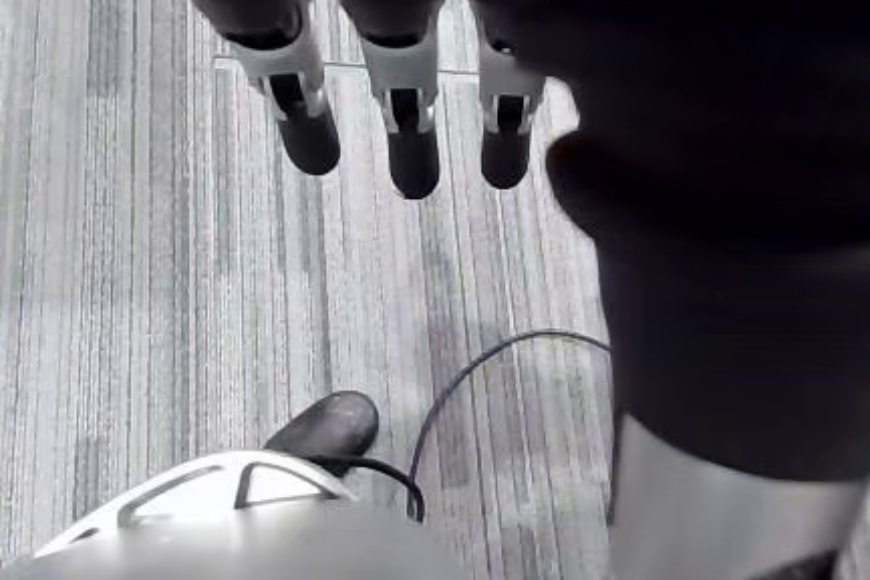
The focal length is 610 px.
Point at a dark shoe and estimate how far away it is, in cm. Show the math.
Location: (341, 423)
Endpoints: (286, 423), (377, 423)
Apparent span = 377 − 286 = 91 px
Physical span ≈ 8.5 cm
Distance = focal length × physical span ÷ apparent span = 610 × 8.5 ÷ 91 = 57.0 cm
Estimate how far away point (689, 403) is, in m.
0.066
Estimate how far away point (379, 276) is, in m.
0.644
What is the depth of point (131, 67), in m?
0.632
